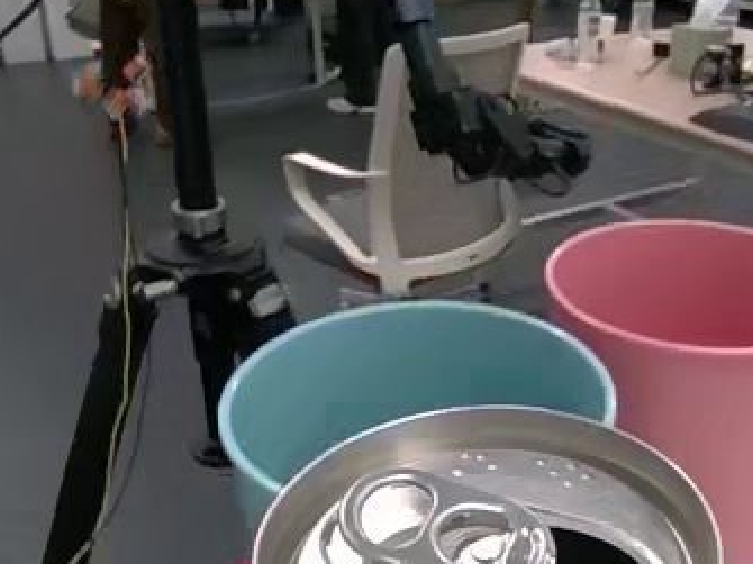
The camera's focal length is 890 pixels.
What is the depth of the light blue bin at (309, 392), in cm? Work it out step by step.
True size ≈ 16.3 cm
Opposite edges: (223, 443), (572, 339)
Apparent size = √((572 − 223)² + (443 − 339)²) = 364 px
Distance from the camera = focal length × true size / apparent size = 890 × 16.3 / 364 = 39.9 cm
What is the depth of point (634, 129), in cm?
205.3
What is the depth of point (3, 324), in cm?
263.1
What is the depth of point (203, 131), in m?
0.724
